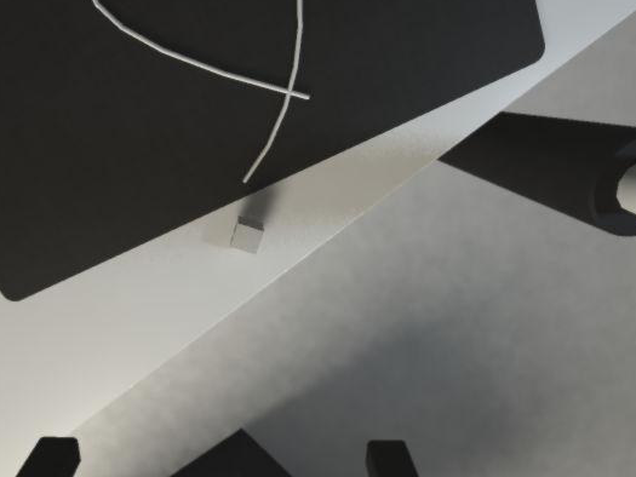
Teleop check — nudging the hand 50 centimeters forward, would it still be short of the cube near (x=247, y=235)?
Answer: No.
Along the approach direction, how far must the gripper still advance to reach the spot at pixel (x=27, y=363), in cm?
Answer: 29.1 centimeters.
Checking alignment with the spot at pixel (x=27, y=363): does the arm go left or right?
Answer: Left.
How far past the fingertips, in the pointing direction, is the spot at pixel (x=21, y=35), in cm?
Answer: 28.6 centimeters.
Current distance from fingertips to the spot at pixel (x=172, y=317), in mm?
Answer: 320 millimeters.
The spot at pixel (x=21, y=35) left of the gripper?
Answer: Yes.
